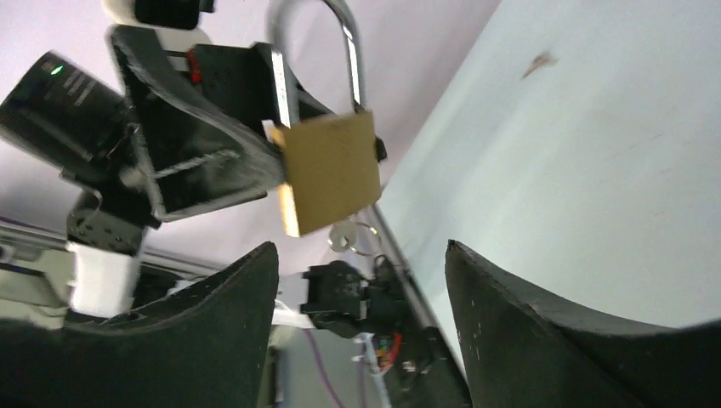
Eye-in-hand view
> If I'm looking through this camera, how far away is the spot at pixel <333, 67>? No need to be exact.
Roughly 64 centimetres from the viewpoint.
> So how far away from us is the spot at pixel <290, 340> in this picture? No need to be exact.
It's 87 centimetres away.
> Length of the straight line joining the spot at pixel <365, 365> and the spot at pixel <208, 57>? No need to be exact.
The distance is about 51 centimetres.
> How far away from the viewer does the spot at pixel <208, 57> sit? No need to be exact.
Approximately 22 centimetres.
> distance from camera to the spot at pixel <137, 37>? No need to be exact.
The spot at pixel <137, 37> sits about 18 centimetres away.
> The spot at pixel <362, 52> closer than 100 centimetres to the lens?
yes
